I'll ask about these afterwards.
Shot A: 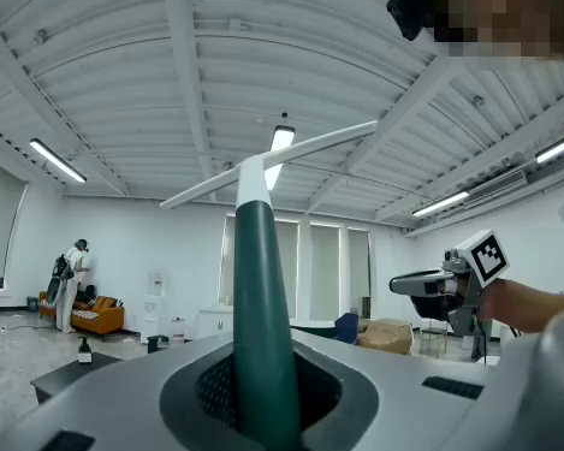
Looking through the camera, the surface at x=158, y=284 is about nine feet away.
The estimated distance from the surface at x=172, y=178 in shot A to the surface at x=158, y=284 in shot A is seven feet.
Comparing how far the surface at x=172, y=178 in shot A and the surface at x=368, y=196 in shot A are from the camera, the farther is the surface at x=368, y=196 in shot A.
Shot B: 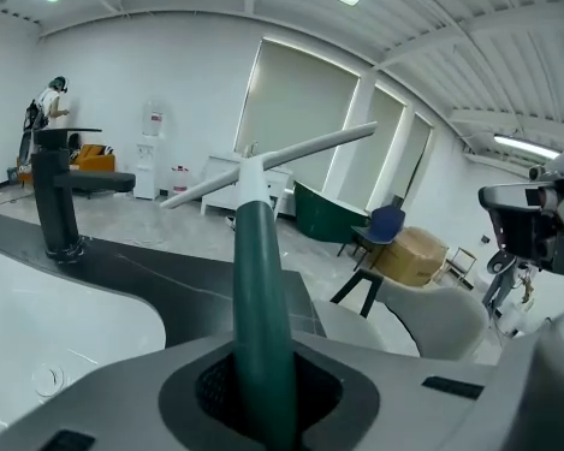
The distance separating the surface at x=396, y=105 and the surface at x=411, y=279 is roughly ten feet.
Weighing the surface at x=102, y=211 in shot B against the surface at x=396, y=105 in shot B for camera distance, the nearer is the surface at x=102, y=211 in shot B.
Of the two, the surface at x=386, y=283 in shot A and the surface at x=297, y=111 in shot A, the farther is the surface at x=386, y=283 in shot A.
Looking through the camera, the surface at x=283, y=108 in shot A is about six feet away.
